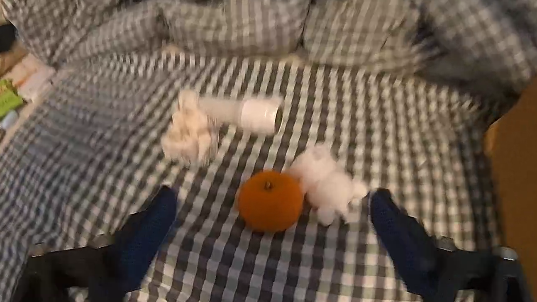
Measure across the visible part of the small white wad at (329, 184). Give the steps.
True size ≈ 4.3 cm
Endpoints: (310, 204), (344, 170)
Apparent size = √((344 - 310)² + (204 - 170)²) = 48 px
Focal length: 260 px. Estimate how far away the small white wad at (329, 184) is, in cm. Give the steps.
Depth = focal length · true size / apparent size = 260 · 4.3 / 48 = 23.3 cm
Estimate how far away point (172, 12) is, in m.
0.374
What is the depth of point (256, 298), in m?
0.167
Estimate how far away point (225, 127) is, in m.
0.306
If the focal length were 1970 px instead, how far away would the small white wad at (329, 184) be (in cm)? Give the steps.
Depth = focal length · true size / apparent size = 1970 · 4.3 / 48 = 176.5 cm
